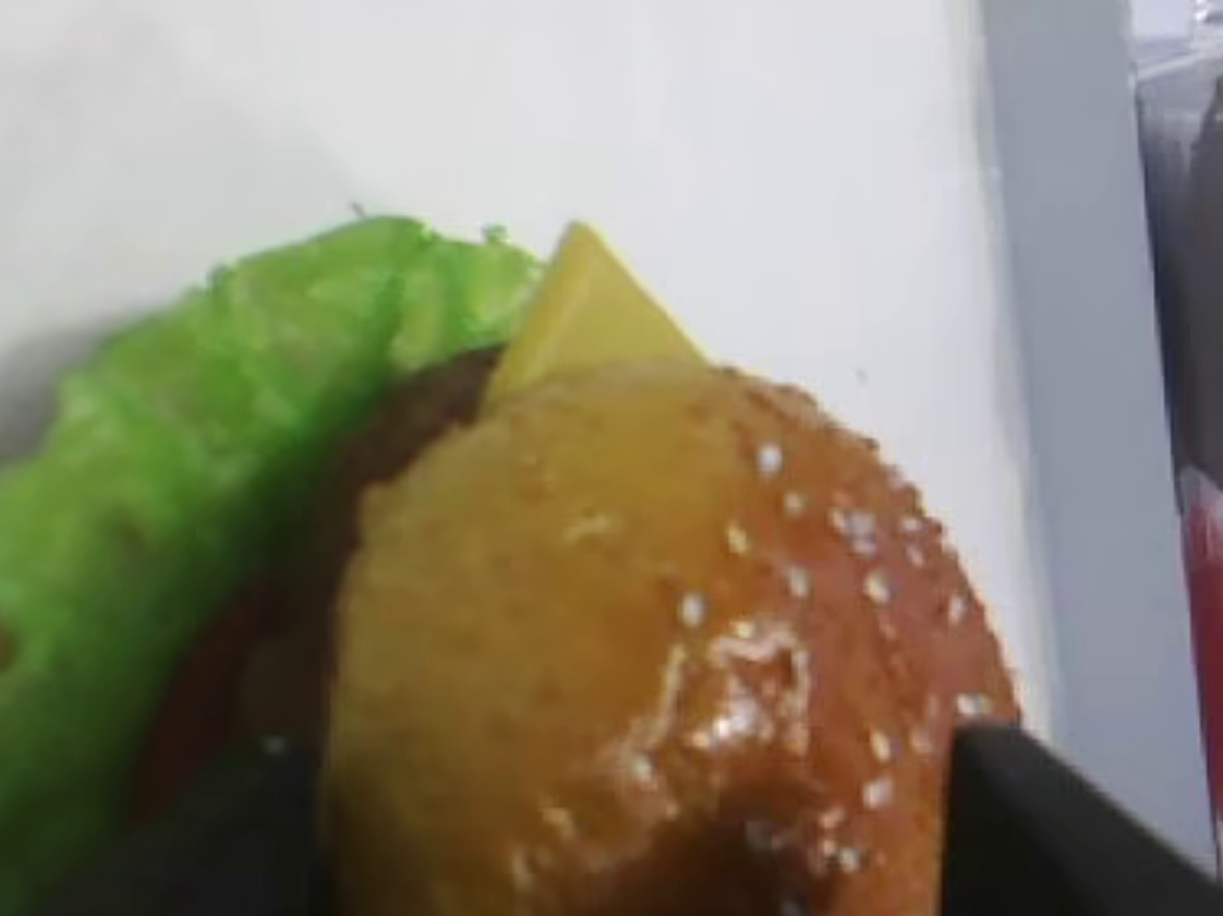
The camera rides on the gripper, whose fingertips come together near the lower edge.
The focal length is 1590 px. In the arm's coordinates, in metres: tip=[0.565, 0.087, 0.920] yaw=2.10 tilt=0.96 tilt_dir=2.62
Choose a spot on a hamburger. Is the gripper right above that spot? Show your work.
Hamburger: pixel (626, 642)
Spot straight below the gripper: (633, 905)
Error right in the picture ~ -0.008 m
Error up in the picture ~ 0.021 m
Picture right, in the arm's axes = (cos(yaw), sin(yaw)) = (cos(2.10), sin(2.10)) = (-0.505, 0.863)
Picture up, in the arm's axes = (-sin(yaw), cos(yaw)) = (-0.863, -0.505)
Move = error right * picture right + error up * picture up = -0.008 * (-0.505, 0.863) + 0.021 * (-0.863, -0.505) = (-0.014, -0.018) m
New position = tip + move = (0.565, 0.087) + (-0.014, -0.018) = (0.551, 0.069) m
Length of the move = sqrt((-0.014)**2 + (-0.018)**2) = 0.023 m
Lined up (within 0.02 m)? 0.023 >= 0.02, so no
